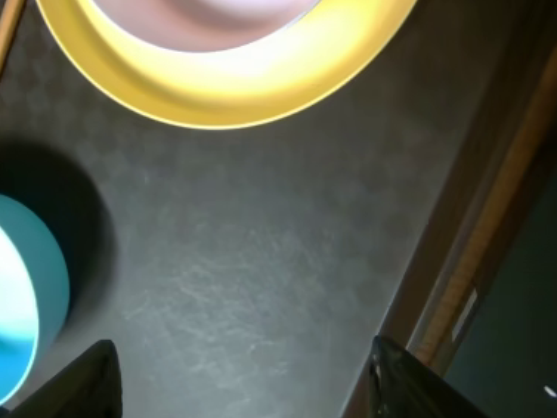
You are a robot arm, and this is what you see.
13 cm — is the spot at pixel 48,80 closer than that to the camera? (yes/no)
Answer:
no
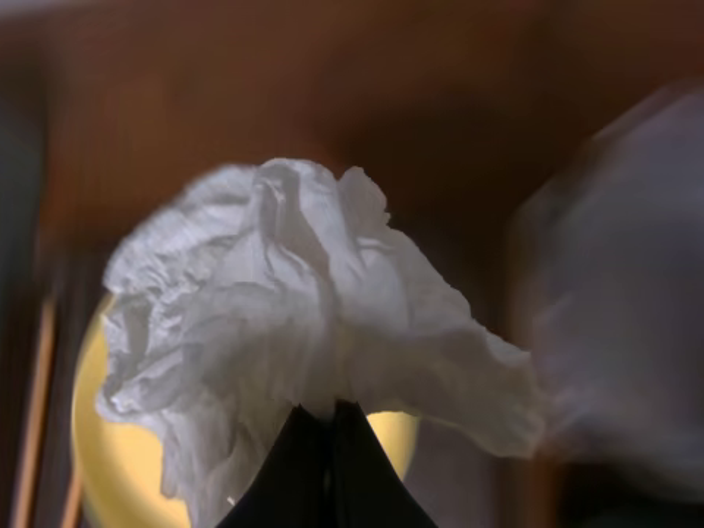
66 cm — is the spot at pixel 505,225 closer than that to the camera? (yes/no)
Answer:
yes
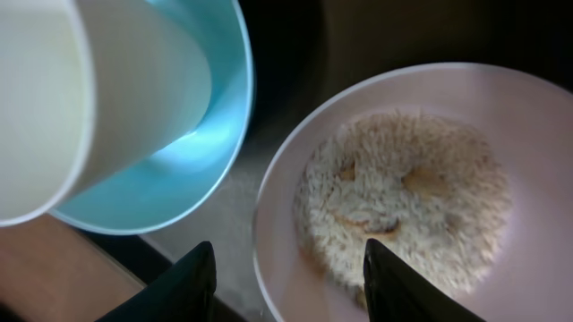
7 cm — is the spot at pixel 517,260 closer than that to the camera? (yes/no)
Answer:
no
